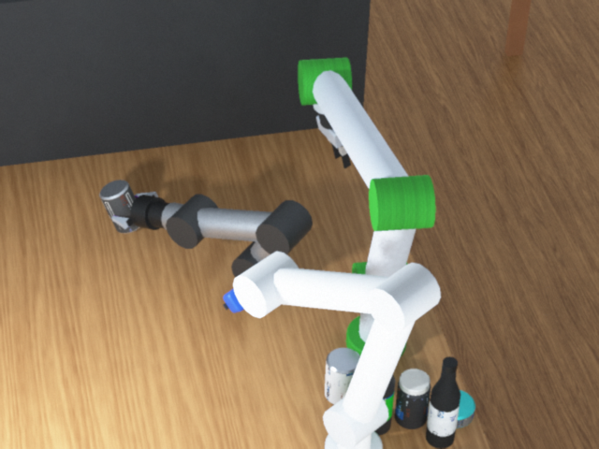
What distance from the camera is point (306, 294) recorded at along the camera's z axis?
2.641 meters

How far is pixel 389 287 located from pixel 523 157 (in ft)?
8.890

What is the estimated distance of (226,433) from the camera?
3.013 metres

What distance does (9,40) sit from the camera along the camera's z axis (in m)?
3.396

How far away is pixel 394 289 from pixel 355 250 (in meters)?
0.905

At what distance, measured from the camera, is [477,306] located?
15.057ft

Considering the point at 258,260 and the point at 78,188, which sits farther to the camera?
the point at 78,188

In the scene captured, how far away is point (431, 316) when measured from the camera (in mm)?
3279

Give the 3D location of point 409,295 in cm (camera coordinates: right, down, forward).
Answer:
(19.2, 12.3, 253.5)

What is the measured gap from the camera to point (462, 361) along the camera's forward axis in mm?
4412

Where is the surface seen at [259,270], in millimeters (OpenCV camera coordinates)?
(-74, 86, 2683)

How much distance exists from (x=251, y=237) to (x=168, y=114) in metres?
0.617

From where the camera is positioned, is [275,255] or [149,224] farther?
[149,224]

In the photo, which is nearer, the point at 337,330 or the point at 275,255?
the point at 275,255

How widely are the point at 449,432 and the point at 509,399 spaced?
1.375 m

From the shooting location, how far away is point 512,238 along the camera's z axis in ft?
15.839

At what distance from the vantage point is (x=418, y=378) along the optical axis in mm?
2975
